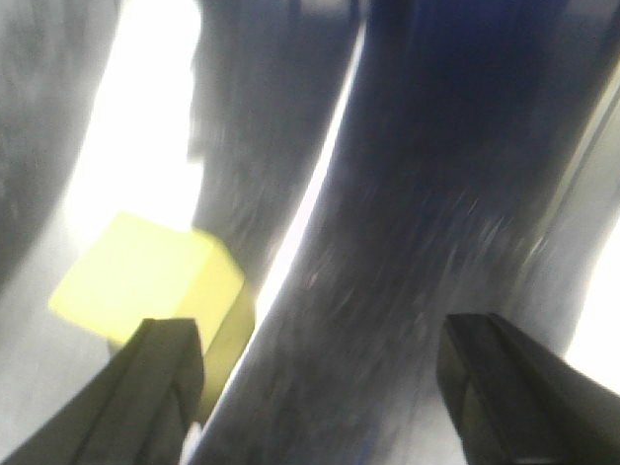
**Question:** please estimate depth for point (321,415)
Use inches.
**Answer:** 10.0 inches

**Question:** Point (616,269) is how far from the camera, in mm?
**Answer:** 280 millimeters

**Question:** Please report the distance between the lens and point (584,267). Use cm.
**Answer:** 28.2 centimeters

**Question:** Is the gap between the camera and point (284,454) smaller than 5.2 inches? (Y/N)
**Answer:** N

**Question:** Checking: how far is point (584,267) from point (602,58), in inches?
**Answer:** 7.0 inches

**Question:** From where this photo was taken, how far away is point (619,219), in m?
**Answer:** 0.294 meters

